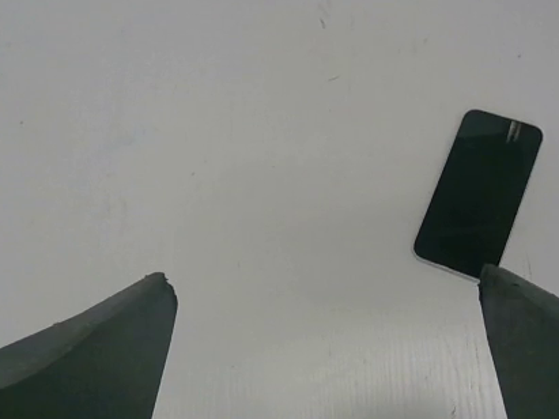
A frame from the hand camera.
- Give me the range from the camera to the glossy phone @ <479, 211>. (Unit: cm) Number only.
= 42.4
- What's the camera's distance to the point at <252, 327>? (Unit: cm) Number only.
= 43.8
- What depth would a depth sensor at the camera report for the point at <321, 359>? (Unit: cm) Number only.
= 41.6
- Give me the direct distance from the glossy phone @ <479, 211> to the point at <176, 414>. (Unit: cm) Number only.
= 29.4
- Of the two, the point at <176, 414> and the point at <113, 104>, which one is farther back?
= point at <113, 104>
